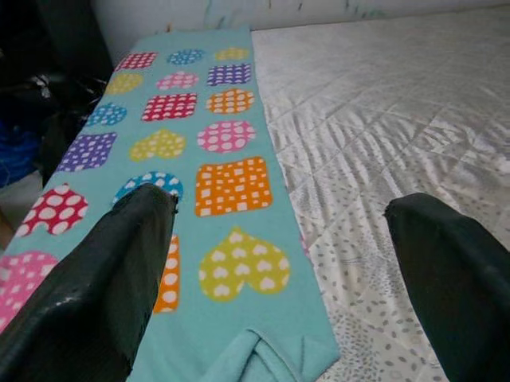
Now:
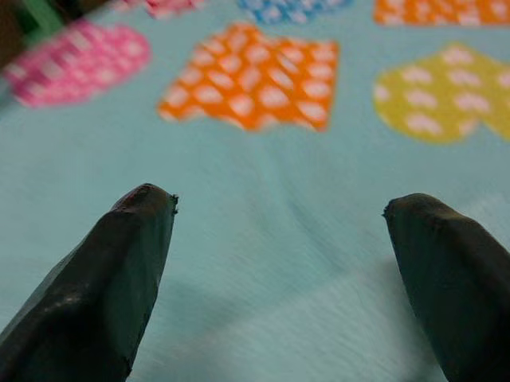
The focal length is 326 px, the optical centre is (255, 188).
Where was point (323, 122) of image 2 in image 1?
[176, 302]
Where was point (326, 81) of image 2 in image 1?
[174, 272]
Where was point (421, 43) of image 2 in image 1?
[219, 230]
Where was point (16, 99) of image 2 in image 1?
out of view
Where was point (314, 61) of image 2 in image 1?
[166, 256]
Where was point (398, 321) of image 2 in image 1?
out of view
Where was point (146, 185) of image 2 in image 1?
on the gripper
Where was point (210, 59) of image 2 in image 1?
hidden
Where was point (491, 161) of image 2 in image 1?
[248, 305]
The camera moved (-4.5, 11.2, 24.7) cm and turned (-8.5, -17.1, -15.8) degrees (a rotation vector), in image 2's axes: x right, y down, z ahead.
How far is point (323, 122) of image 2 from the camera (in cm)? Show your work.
Match in image 1: (176, 302)
Lens distortion: small
Corrected for the turn = (176, 302) rotated by (8.5, 17.1, 15.8) degrees = (255, 236)
Disparity in y = 236 - 122 = 114 px
Pixels from centre = 236 - 188 = 48 px
Depth = (focal length × move down - pixels from centre × move ahead) / disparity = (326 × 11.2 - 48 × 24.7) / 114 = (3651.2 - 1185.6) / 114 = 2465.6 / 114 = 21.6 cm
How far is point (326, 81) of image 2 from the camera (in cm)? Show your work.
Match in image 1: (174, 272)
Lens distortion: small
Corrected for the turn = (174, 272) rotated by (8.5, 17.1, 15.8) degrees = (260, 210)
Disparity in y = 210 - 81 = 129 px
Pixels from centre = 210 - 188 = 22 px
Depth = (focal length × move down - pixels from centre × move ahead) / disparity = (326 × 11.2 - 22 × 24.7) / 129 = (3651.2 - 543.4) / 129 = 3107.8 / 129 = 24.1 cm
